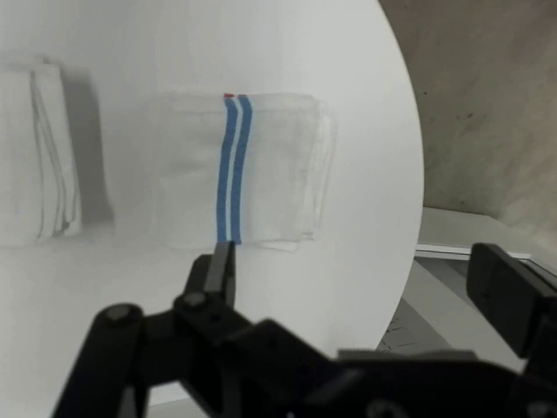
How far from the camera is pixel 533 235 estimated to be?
2.033 metres

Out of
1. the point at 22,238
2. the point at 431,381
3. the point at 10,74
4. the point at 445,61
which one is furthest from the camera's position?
the point at 445,61

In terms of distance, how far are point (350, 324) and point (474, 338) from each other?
33.6 cm

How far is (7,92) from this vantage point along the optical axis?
0.999 ft

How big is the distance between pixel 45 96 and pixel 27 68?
0.93 inches

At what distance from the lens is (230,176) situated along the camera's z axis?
0.397 meters

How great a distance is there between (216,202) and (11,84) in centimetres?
18.6

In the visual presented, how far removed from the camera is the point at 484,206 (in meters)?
1.843

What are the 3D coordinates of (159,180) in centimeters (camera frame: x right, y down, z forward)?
(-11.1, -2.7, 39.5)

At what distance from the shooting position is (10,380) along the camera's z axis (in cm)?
45.2

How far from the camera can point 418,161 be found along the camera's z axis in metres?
0.524

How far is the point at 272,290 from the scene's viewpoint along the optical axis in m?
0.532

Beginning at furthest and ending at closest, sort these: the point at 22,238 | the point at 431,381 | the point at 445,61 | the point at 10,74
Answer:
1. the point at 445,61
2. the point at 22,238
3. the point at 10,74
4. the point at 431,381

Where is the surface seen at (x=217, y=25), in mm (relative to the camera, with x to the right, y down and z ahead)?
(-54, -162, 376)

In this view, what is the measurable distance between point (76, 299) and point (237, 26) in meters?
0.314

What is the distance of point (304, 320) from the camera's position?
1.906 feet

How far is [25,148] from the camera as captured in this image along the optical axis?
32.2 cm

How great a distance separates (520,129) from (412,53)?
63.5 centimetres

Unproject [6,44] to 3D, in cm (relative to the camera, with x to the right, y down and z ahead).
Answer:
(-21.0, -12.7, 32.5)

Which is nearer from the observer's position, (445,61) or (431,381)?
(431,381)

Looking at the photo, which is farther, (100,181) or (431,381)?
(100,181)

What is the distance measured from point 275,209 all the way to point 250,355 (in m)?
0.341

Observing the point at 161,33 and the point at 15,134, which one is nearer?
the point at 15,134
